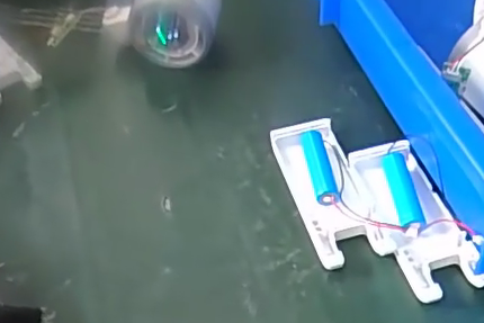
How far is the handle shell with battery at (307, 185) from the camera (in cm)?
36.3
